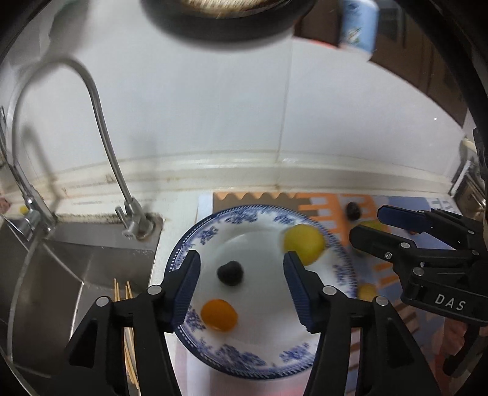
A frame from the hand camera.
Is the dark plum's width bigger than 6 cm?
No

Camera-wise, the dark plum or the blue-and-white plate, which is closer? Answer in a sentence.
Comparing the dark plum with the blue-and-white plate, the nearer to the camera is the dark plum.

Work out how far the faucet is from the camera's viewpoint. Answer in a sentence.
From where the picture was taken, the faucet is about 15.9 cm away.

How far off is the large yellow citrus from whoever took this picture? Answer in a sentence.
Measured from the camera, the large yellow citrus is 18.3 cm away.

